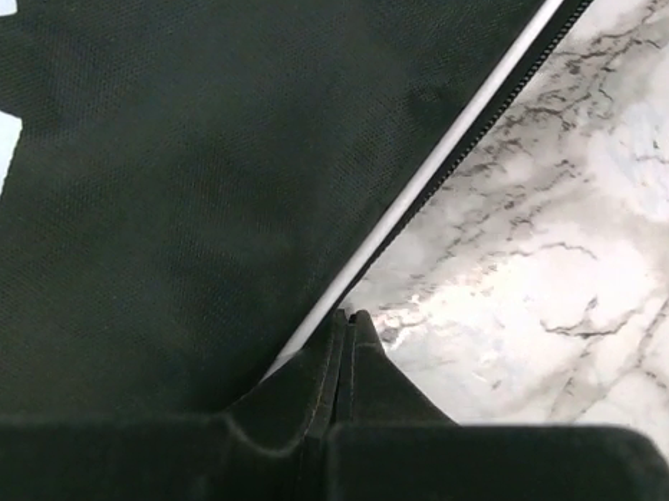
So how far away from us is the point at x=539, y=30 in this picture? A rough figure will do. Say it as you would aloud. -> one hundred fifty-seven millimetres
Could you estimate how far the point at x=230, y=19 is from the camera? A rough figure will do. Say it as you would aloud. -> one hundred forty-four millimetres
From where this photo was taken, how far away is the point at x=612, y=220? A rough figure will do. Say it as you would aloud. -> one hundred sixty-nine millimetres
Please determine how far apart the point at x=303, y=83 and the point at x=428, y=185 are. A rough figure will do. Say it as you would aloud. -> forty-three millimetres
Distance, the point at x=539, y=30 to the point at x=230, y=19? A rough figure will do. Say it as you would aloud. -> eighty-six millimetres
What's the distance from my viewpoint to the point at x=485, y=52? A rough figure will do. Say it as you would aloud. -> one hundred fifty-six millimetres
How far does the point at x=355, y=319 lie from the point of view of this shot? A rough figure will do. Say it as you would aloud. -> one hundred thirty-nine millimetres
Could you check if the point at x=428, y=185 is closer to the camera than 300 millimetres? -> yep
